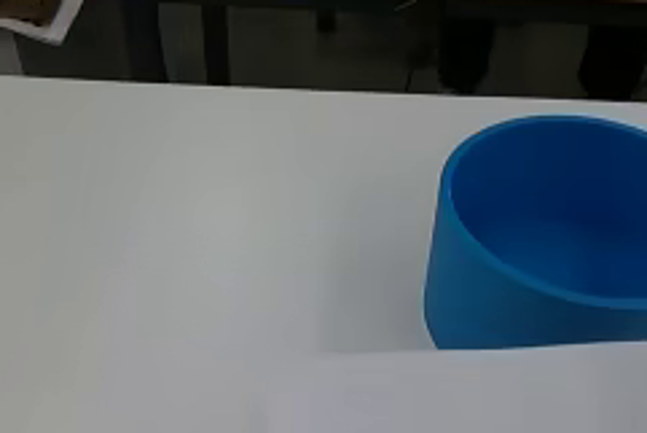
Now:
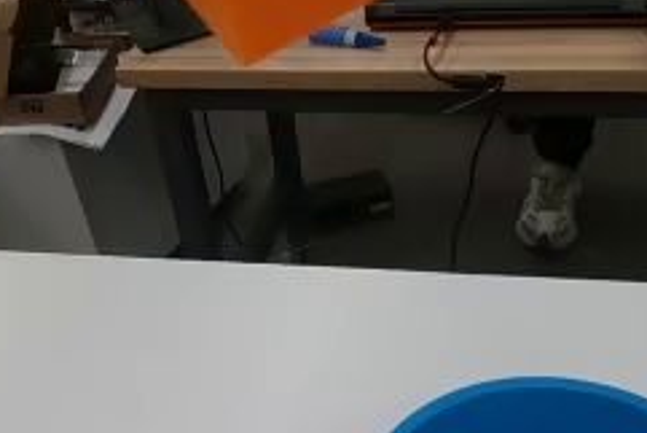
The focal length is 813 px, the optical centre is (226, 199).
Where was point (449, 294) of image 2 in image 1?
[445, 107]
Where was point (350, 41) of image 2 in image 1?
out of view
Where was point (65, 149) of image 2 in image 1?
[19, 45]
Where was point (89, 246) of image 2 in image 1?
hidden
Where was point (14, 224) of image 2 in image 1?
out of view
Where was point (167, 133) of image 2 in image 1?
[136, 23]
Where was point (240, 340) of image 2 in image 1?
[285, 138]
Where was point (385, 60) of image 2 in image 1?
out of view
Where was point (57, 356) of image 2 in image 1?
[134, 150]
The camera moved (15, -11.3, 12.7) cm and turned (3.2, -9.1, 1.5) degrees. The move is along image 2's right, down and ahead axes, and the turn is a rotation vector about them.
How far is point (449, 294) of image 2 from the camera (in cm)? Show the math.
In image 1: (445, 107)
Lens distortion: small
With the camera's turn undone = (445, 107) rotated by (-3.2, 9.1, -1.5) degrees = (587, 141)
Shift in y = 141 - 294 = -153 px
Pixels from centre = 141 - 199 = -58 px
Depth = (focal length * move down - pixels from centre * move ahead) / shift = (813 * (-11.3) - (-58) * 12.7) / (-153) = (-9186.9 - (-736.6)) / (-153) = -8450.3 / (-153) = 55.2 cm
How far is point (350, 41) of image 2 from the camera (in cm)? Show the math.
In image 1: out of view, so can't triangulate
Depth ~ 110.3 cm
